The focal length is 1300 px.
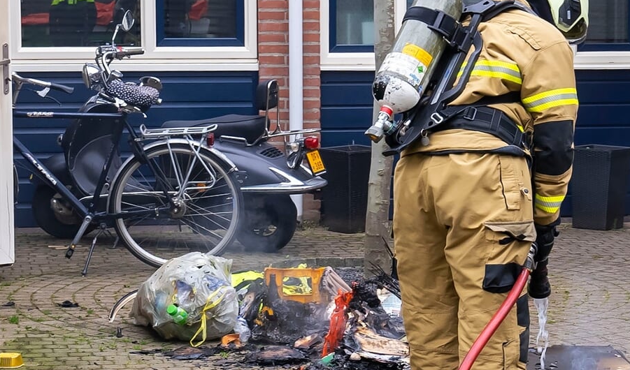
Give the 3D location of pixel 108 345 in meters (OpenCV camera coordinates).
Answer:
(-1.10, 0.85, 6.88)

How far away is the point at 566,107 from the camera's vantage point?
15.4 feet

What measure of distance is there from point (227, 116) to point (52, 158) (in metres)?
1.31

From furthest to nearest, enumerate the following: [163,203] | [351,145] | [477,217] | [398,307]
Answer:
[351,145]
[163,203]
[398,307]
[477,217]

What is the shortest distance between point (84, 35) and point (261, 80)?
1.44 m

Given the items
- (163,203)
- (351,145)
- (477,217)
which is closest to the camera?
(477,217)

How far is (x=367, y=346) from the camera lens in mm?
6274

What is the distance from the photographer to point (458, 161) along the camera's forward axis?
4.69 metres

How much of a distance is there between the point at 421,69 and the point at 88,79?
4714mm

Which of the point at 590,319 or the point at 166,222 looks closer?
the point at 590,319

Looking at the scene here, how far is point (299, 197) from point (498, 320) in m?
5.82

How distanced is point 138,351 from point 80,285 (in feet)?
5.35

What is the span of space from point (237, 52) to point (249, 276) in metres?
3.19

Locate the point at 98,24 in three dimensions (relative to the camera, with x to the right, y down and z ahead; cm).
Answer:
(-171, -127, 1031)

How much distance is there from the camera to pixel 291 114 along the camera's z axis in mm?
10338

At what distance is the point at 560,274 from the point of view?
28.2ft

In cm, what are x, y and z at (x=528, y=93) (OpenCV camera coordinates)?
(77, -33, 469)

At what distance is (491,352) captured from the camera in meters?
4.68

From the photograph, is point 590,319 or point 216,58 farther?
point 216,58

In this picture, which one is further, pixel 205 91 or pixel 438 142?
pixel 205 91

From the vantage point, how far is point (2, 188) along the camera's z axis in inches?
325

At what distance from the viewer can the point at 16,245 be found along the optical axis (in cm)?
964

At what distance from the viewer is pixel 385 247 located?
25.2 ft
